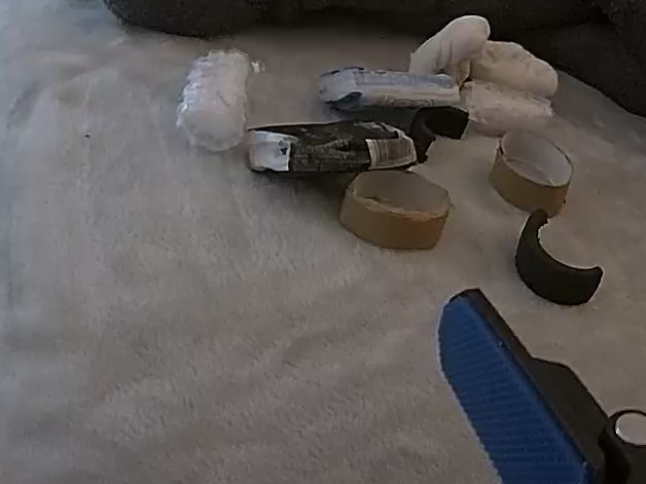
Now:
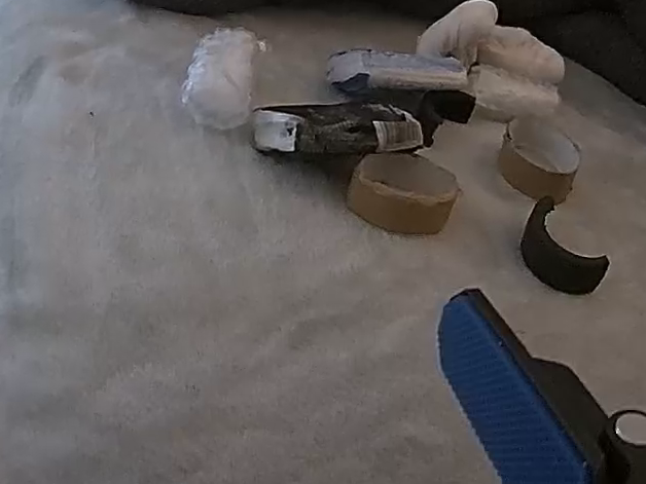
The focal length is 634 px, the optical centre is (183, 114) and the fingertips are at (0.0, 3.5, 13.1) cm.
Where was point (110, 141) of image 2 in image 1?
[106, 161]
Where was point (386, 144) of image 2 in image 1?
[378, 161]
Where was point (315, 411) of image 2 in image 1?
[311, 423]
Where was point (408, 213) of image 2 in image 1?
[401, 228]
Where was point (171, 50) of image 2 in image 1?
[165, 72]
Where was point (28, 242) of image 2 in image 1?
[26, 261]
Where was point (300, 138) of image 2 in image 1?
[294, 157]
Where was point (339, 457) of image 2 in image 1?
[335, 468]
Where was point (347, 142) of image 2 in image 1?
[340, 160]
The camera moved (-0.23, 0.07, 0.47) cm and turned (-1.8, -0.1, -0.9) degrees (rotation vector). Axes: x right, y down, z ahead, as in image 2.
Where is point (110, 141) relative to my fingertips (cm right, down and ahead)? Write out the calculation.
Same point in image 1: (106, 161)
Lens distortion: small
With the camera's turn undone = (106, 161) rotated by (1.8, 0.1, 0.9) degrees = (107, 140)
Parallax in x = 107 - 110 = -3 px, too small to triangulate
Depth by eye ≈ 30.6 cm
Right of the camera = (x - centre x) · depth / focal length = (110 - 183) · 30.6 / 634 = -3.5 cm
Down from the camera = (y - centre y) · depth / focal length = (141 - 114) · 30.6 / 634 = 1.3 cm
From the fingertips = (right, down, depth) - fingertips = (-3.5, 1.3, 30.6) - (0.0, 3.5, 13.1) = (-3.5, -2.2, 17.5) cm
Between the fingers? no
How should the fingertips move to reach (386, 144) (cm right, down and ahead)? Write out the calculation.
Same point in image 1: (378, 161)
Lens distortion: small
With the camera's turn undone = (378, 161) rotated by (1.8, 0.1, 0.9) degrees = (378, 144)
Parallax in x = 378 - 386 = -8 px, too small to triangulate
Depth by eye ≈ 27.7 cm
Right of the camera ≈ 9.2 cm
Down from the camera ≈ 1.4 cm
From the fingertips = (right, down, depth) - fingertips = (9.2, 1.4, 27.7) - (0.0, 3.5, 13.1) = (9.2, -2.1, 14.6) cm
Between the fingers? no
